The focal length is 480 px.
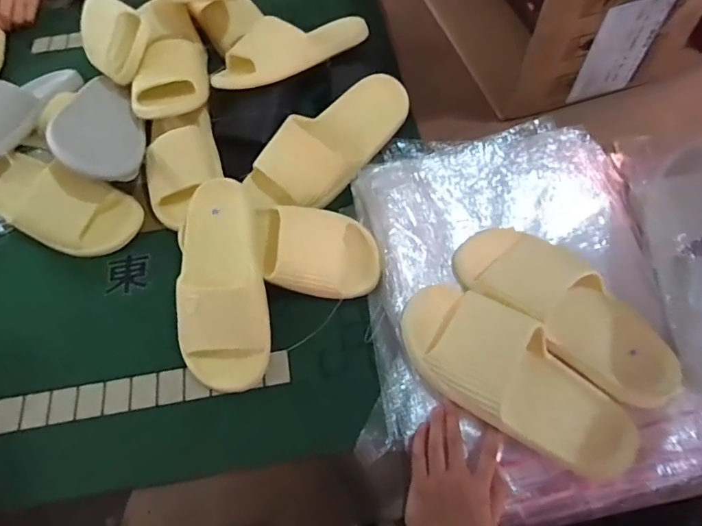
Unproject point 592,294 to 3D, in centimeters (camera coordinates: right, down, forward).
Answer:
(26.7, 3.5, 51.8)

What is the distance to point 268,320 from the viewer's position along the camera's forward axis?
1.843 ft

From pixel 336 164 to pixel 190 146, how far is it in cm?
19.8

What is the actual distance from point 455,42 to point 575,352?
0.553 m

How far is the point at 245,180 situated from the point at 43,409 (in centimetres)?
35.9

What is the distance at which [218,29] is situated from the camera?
2.540 feet

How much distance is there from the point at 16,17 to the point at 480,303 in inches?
35.89

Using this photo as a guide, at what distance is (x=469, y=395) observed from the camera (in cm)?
48.8

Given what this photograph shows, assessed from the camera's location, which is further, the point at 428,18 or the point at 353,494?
the point at 428,18

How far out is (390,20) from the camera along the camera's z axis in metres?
0.854

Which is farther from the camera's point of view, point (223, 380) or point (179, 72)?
point (179, 72)

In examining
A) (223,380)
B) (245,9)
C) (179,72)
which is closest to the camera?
(223,380)

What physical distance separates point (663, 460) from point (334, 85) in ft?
2.026

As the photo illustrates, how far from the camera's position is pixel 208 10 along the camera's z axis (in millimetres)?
761

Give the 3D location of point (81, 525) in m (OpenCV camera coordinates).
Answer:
(-0.270, 0.265, 0.489)

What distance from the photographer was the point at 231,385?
0.536 meters

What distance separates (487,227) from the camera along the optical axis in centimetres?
58.9

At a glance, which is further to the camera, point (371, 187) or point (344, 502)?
point (371, 187)

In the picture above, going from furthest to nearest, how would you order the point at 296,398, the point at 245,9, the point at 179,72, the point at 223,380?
the point at 245,9
the point at 179,72
the point at 296,398
the point at 223,380

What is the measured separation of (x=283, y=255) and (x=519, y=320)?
273mm

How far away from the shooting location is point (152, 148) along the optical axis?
646 mm

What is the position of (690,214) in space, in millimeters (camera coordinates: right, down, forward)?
(376, -54, 516)

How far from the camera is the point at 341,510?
494 millimetres
